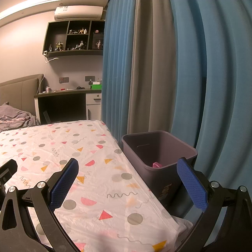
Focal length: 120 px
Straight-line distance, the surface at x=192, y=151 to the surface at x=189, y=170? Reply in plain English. That's roughly 37.9 cm.
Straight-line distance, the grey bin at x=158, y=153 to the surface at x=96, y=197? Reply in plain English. That's roughly 41.0 cm.
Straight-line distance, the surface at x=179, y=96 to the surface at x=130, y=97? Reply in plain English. That's roughly 30.3 cm.
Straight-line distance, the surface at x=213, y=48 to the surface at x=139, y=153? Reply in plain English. That's roughly 52.3 cm.
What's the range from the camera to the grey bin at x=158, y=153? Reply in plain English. It's 57.7 cm away.
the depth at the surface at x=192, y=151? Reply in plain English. It's 39.6 cm away.
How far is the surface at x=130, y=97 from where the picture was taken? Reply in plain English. Close to 67.0 cm.
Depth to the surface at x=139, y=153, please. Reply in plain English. Roughly 54.0 cm from the viewpoint.
